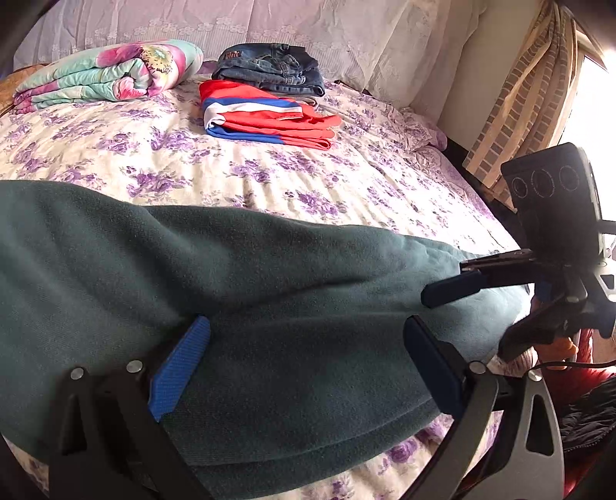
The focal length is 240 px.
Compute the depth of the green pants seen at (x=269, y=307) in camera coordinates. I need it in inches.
Depth: 4.6 in.
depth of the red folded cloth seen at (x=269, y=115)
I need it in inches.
About 12.9 in from the camera.
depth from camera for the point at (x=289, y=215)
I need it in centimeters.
19.3 cm.
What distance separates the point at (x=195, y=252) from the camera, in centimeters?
About 10.6 cm from the camera.
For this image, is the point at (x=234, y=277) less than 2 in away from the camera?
no
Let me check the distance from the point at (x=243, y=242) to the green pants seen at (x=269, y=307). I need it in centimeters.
Just about 3.7 cm.
